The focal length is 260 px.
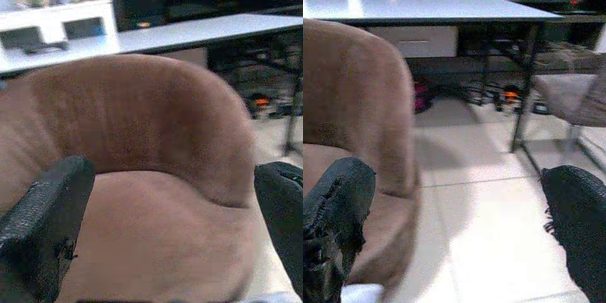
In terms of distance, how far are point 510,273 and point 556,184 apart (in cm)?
92.3

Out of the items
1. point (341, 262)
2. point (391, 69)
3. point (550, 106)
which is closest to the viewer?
point (341, 262)

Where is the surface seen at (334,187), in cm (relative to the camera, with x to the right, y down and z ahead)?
(-3.5, 1.0, 7.2)

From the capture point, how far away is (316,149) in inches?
31.36

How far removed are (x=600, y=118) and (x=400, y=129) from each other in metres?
0.774

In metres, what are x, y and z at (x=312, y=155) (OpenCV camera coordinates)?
(-0.440, 0.013, 0.762)

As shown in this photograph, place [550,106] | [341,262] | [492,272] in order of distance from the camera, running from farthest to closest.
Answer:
[550,106], [492,272], [341,262]

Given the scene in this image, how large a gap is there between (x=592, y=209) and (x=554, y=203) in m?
0.020

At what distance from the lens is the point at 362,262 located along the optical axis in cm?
52.9

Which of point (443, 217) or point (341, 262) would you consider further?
point (443, 217)

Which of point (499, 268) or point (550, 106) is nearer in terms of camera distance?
point (499, 268)

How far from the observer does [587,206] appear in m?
0.079

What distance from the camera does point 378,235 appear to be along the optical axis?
22.75 inches

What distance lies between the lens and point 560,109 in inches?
41.75

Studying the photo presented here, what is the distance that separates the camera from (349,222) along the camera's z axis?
0.074 meters

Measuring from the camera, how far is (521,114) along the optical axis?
4.353 ft

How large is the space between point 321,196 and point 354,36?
77.5 cm

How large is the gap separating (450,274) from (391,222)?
39.3 centimetres

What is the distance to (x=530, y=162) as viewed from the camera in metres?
1.389

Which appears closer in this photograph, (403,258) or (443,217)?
(403,258)

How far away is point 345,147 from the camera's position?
31.31 inches

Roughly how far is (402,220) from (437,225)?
1.435 feet

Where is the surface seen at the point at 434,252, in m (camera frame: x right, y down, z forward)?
(-0.074, 0.373, 0.947)
